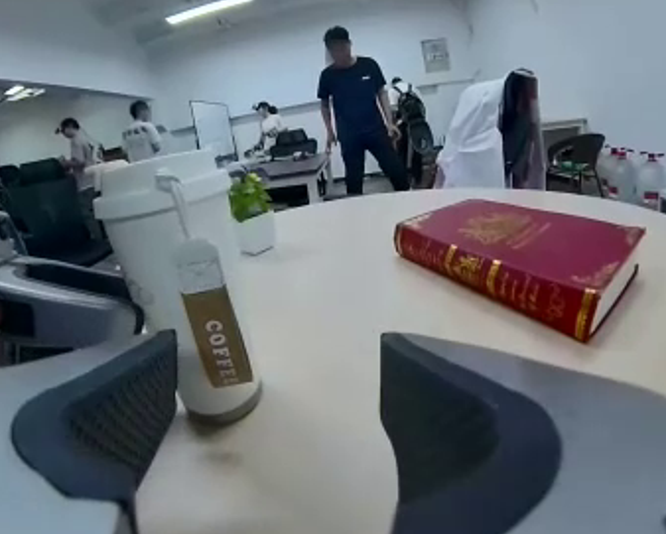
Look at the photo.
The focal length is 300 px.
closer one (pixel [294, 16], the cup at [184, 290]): cup at [184, 290]
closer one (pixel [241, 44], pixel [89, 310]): pixel [89, 310]
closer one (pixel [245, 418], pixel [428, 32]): pixel [245, 418]
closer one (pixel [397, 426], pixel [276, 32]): pixel [397, 426]
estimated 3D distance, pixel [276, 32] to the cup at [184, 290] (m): 5.51
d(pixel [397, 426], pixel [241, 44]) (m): 5.68
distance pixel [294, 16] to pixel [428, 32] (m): 2.33
